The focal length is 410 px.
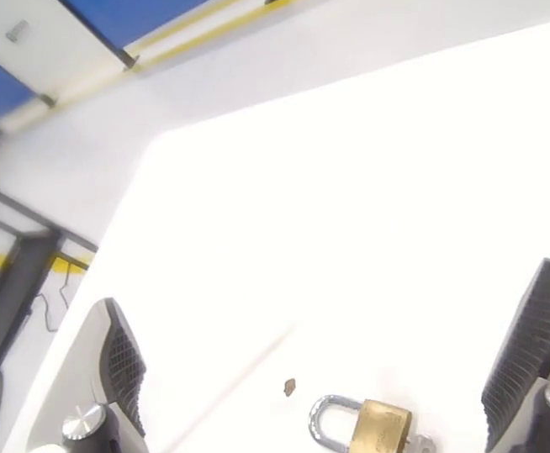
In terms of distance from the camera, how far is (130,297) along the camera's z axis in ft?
1.681

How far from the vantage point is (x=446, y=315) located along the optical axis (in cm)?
26.4

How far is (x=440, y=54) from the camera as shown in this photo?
409 mm

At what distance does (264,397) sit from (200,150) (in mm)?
384

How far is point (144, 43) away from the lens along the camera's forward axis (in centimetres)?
312.3

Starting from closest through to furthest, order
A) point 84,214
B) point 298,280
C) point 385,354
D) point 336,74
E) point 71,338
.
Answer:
point 385,354 → point 298,280 → point 71,338 → point 336,74 → point 84,214

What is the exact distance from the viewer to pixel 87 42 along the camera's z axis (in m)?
3.318

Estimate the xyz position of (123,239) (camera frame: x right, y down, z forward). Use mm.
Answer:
(-218, 21, 608)

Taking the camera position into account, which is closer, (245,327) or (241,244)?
(245,327)

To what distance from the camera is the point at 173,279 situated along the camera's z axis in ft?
1.568

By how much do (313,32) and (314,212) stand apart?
5.864 feet

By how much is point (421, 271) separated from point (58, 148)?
12.042 ft

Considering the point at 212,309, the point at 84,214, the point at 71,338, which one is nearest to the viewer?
the point at 212,309

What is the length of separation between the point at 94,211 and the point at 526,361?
2577mm

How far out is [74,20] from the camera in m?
3.166

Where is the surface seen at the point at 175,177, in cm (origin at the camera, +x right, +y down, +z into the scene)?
(-14.3, -6.6, 60.8)

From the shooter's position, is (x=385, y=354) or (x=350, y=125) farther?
(x=350, y=125)

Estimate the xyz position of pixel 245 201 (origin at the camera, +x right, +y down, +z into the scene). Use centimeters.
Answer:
(-3.6, -2.6, 47.5)

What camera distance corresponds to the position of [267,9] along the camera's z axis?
93.00 inches

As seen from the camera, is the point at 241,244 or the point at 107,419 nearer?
the point at 107,419

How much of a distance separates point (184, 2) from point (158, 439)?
284.5 centimetres

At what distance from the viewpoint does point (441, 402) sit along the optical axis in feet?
0.771

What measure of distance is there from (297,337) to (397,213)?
0.134m
